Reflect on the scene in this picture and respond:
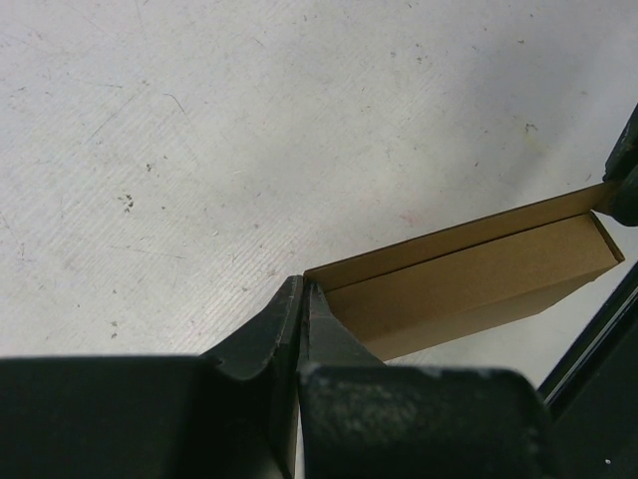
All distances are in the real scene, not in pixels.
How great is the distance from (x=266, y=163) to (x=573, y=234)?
0.172 metres

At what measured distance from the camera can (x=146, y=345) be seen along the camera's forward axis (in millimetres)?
235

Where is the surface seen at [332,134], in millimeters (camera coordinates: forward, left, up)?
(253, -10, 71)

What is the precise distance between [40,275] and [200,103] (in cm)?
14.7

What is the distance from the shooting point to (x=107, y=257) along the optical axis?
0.242m

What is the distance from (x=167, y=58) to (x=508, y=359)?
0.291 metres

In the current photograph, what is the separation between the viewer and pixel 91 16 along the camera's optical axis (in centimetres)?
26.2

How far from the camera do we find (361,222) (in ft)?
0.808

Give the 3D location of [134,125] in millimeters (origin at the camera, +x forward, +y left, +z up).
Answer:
(253, 119, 77)

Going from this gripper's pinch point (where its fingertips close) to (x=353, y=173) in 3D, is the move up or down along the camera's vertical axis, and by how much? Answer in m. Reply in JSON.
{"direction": "up", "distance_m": 0.062}

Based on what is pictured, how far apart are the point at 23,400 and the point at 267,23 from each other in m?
0.282

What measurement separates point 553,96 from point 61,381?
0.309 m

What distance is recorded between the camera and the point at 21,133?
0.251 meters

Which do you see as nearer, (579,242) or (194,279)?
(579,242)

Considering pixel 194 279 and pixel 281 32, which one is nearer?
pixel 194 279

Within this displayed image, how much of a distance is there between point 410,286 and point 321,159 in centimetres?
12.2

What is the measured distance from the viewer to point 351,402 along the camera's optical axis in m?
0.032

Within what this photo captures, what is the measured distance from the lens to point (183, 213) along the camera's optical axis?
24.6 cm

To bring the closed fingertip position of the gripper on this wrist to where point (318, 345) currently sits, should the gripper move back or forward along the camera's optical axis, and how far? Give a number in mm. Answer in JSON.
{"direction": "back", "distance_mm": 65}

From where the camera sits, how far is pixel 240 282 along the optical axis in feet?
0.790

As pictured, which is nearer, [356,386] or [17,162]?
[356,386]

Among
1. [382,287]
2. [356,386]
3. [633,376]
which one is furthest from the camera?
[633,376]

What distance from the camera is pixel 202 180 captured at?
249 millimetres

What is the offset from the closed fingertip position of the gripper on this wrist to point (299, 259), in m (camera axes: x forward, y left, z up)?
(0.094, 0.006, 0.007)

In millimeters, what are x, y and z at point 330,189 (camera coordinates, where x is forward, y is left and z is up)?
(249, -9, 35)

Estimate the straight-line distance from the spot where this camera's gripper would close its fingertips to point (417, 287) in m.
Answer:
0.046

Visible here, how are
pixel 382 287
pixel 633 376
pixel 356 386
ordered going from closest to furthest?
pixel 356 386
pixel 382 287
pixel 633 376
